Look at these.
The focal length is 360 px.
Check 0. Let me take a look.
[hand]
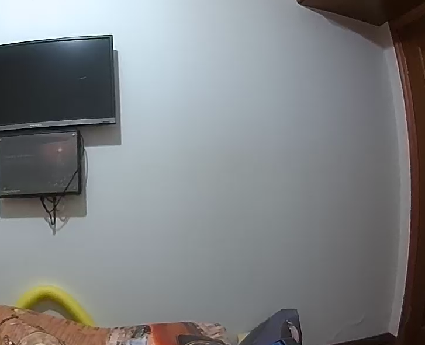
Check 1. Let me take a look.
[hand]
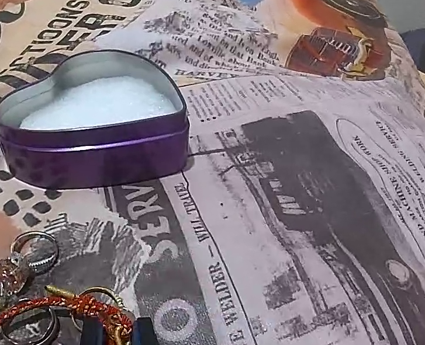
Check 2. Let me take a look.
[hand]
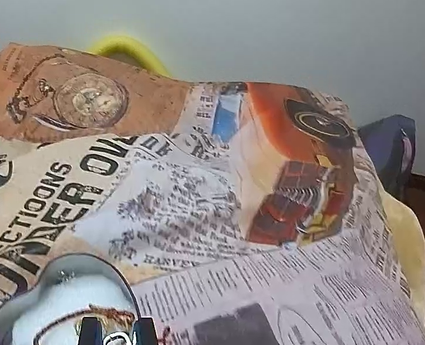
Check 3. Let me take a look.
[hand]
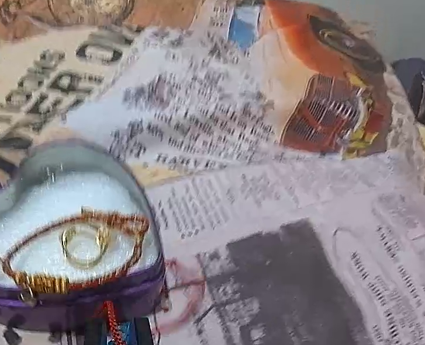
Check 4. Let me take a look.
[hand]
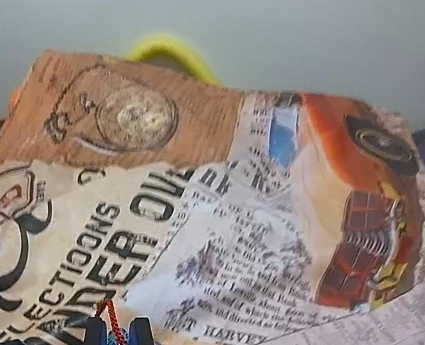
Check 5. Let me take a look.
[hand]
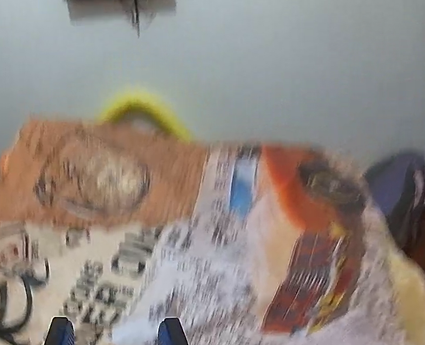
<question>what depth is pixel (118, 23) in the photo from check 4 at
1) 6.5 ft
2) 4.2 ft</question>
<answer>2) 4.2 ft</answer>
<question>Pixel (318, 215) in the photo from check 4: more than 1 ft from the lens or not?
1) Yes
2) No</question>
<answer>1) Yes</answer>
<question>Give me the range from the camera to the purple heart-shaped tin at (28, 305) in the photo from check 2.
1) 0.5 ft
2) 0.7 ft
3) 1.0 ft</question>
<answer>2) 0.7 ft</answer>
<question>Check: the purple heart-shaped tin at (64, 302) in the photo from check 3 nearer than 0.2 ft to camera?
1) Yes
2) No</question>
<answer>2) No</answer>
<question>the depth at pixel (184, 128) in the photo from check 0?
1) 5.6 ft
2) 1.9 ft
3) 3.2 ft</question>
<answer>1) 5.6 ft</answer>
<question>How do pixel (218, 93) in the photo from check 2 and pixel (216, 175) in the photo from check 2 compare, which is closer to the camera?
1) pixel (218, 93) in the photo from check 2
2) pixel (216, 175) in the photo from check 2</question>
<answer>2) pixel (216, 175) in the photo from check 2</answer>
